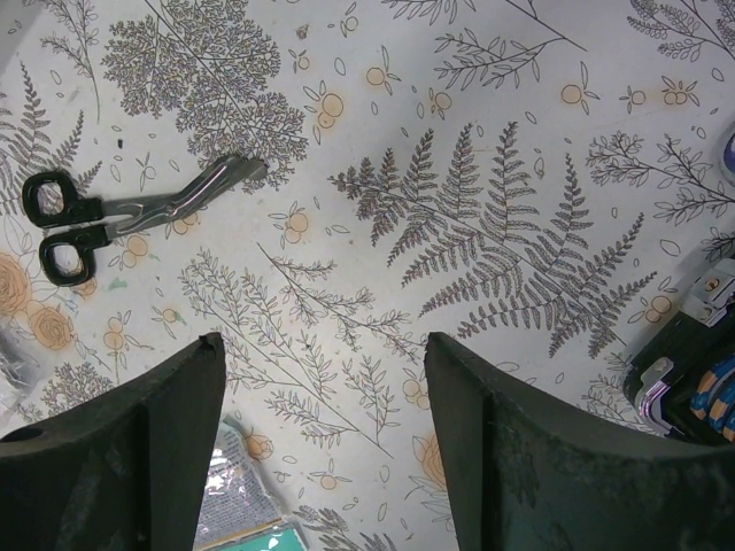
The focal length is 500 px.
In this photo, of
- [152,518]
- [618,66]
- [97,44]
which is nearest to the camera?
[152,518]

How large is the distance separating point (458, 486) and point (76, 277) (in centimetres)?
25.2

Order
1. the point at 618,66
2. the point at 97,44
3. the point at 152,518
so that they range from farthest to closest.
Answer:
the point at 97,44 > the point at 618,66 > the point at 152,518

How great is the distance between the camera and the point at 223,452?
276mm

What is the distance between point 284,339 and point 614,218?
0.569 feet

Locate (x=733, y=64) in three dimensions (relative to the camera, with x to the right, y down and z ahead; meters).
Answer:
(0.152, -0.088, 0.220)

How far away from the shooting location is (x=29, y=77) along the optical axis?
25.6 cm

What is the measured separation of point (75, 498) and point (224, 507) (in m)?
0.25

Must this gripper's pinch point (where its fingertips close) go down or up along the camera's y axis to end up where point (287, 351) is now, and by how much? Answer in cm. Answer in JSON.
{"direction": "down", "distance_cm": 2.2}

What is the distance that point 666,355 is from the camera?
0.715ft

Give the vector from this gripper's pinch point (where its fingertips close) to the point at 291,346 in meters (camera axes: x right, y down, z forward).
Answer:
(-0.029, 0.019, 0.121)

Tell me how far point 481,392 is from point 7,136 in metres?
0.30

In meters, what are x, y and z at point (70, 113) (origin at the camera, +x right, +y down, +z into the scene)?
(-0.162, -0.089, 0.258)

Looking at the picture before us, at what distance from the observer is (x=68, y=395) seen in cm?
29.5

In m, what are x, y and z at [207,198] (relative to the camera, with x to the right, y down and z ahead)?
(-0.084, -0.040, 0.253)

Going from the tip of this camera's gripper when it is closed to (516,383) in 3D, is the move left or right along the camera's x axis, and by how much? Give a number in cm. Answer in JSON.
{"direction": "right", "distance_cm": 4.3}

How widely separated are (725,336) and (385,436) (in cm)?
16.1

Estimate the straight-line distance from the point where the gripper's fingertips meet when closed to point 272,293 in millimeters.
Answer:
123

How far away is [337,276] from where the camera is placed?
259 mm

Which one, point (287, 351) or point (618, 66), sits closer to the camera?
point (618, 66)

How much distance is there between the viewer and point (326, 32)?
0.23 m

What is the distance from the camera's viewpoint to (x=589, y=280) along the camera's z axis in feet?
0.80

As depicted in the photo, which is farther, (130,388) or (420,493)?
(420,493)

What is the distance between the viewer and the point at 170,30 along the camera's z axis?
0.798 feet

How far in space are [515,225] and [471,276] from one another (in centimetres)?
3.2

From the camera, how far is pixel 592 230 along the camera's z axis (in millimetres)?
240

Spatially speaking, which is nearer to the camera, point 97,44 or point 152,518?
point 152,518
